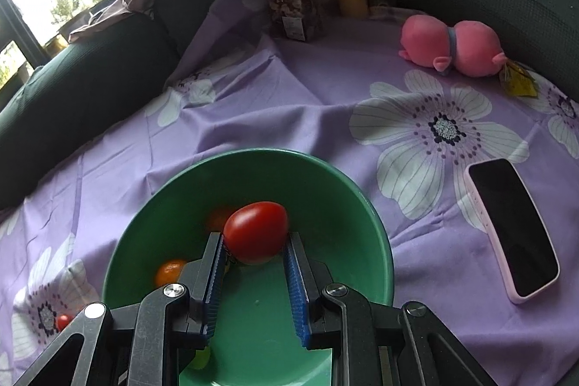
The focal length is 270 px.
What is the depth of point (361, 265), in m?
0.16
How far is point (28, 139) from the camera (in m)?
0.47
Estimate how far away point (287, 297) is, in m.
0.20
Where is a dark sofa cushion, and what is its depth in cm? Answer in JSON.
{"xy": [105, 76], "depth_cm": 48.7}
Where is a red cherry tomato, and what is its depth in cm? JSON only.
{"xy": [255, 233], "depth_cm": 10.6}
